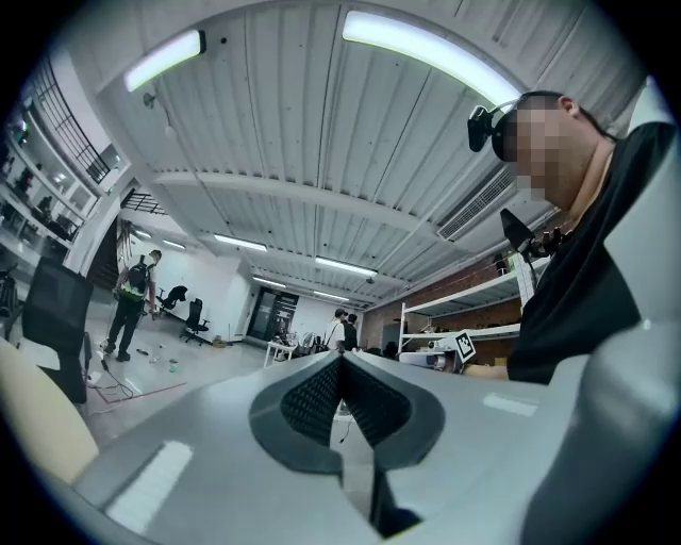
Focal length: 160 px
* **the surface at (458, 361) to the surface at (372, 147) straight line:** 1.76 meters
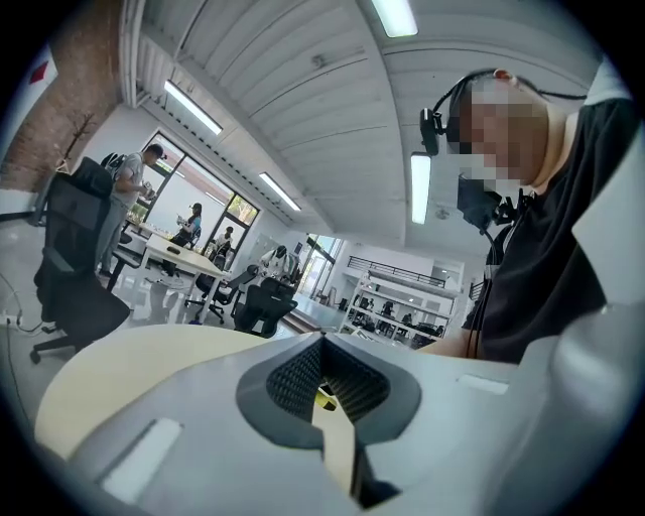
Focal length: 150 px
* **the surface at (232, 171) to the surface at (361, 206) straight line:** 3.35 meters
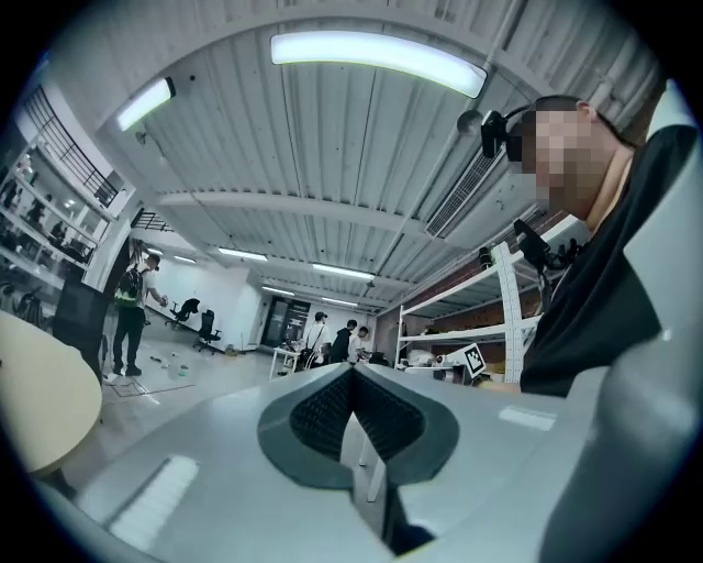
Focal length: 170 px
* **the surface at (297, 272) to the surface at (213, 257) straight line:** 2.77 meters
